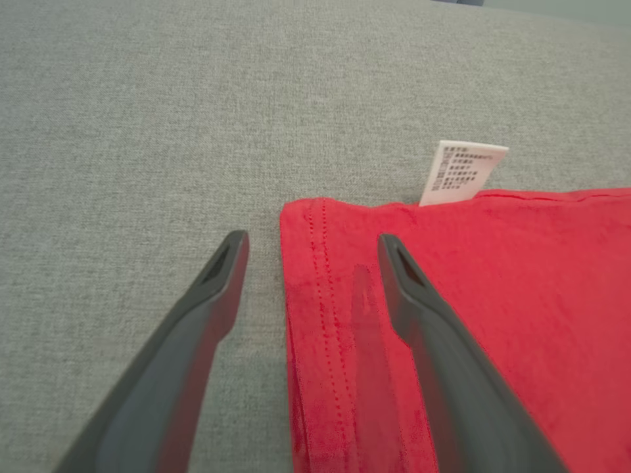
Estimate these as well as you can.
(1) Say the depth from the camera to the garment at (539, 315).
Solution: ~13.0 centimeters.
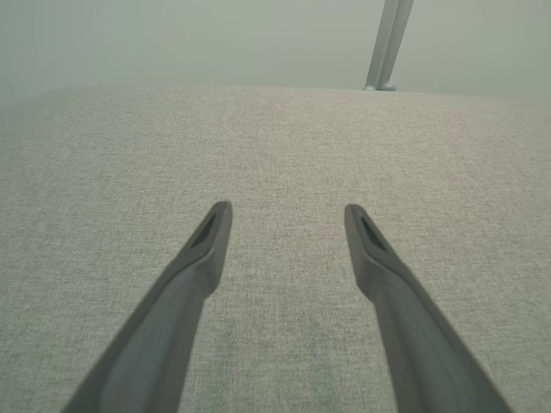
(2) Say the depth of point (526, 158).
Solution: ~25.8 centimeters.
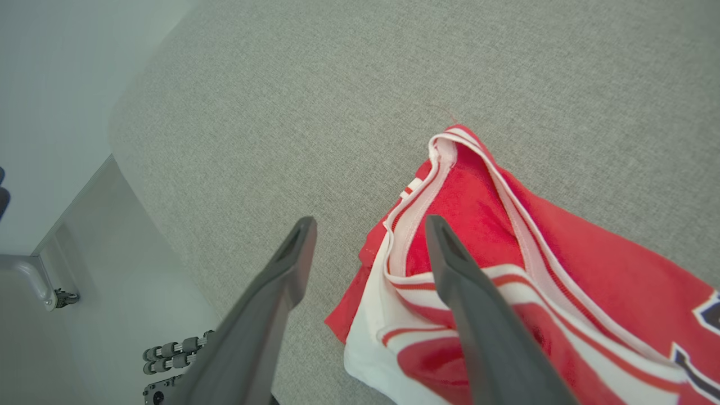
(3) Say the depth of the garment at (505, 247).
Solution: ~14.3 centimeters.
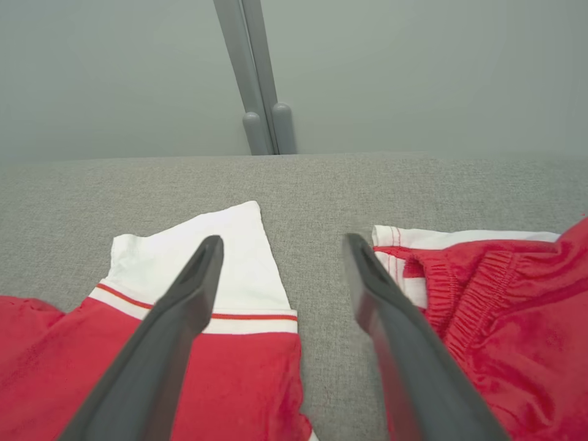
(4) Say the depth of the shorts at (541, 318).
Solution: ~16.6 centimeters.
